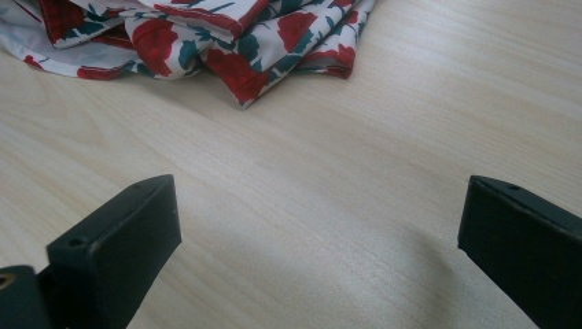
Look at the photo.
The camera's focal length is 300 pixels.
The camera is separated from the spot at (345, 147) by 0.131 m.
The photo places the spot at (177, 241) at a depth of 0.086 m.
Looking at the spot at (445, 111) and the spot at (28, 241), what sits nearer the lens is the spot at (28, 241).
